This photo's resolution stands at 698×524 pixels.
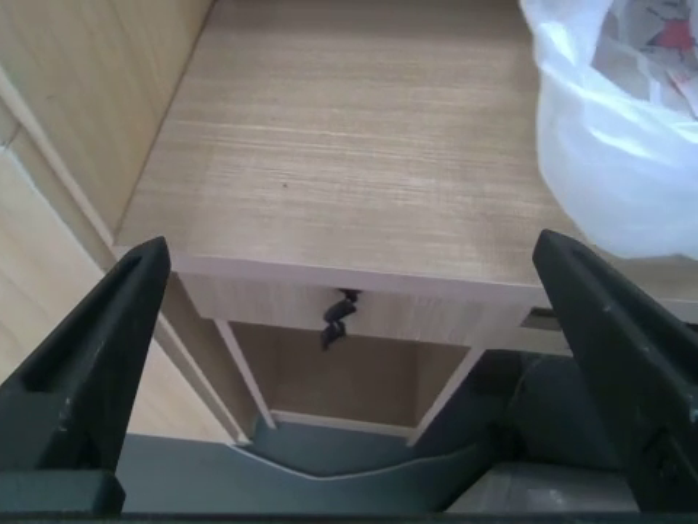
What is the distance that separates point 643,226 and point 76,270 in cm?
37.0

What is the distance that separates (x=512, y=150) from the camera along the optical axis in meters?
0.38

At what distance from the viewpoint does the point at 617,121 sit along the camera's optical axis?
0.26 meters

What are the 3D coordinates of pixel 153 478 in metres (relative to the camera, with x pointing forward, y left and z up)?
(0.849, 0.368, -0.406)

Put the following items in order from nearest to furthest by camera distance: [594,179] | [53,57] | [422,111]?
[53,57] → [594,179] → [422,111]

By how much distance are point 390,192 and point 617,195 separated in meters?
0.14

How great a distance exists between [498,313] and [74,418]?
346 millimetres

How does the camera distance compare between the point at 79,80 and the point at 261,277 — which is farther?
the point at 261,277

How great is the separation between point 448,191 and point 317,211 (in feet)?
0.32

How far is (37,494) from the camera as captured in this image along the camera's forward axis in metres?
0.06

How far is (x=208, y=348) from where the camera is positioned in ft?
1.83

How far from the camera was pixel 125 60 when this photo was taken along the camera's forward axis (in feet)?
1.03

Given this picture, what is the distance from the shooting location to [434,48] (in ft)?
1.46

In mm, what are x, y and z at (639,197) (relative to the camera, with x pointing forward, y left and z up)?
(273, -157, 35)

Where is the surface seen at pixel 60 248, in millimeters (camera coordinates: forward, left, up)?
(301, 194, 9)

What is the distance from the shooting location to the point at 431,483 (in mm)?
877

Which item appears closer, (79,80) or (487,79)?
(79,80)

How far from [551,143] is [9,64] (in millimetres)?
302

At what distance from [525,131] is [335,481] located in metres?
0.72

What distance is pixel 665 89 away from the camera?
413 mm

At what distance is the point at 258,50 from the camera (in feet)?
1.42

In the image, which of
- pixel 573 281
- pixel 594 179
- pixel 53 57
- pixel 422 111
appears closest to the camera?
pixel 573 281
